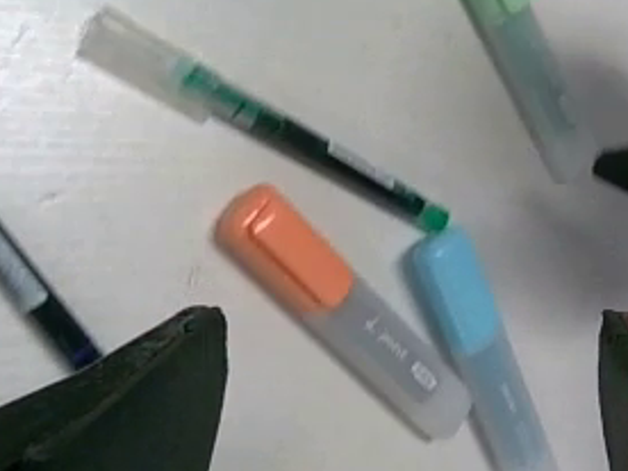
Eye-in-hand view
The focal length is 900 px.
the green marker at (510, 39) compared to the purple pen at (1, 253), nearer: purple pen
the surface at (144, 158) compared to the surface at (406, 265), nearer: surface at (144, 158)
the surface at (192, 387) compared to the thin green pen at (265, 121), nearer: surface at (192, 387)
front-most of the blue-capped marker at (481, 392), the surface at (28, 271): surface at (28, 271)
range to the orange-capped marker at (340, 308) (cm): 29.9
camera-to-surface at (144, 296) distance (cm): 28.1
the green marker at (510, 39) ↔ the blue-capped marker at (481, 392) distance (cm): 13.9
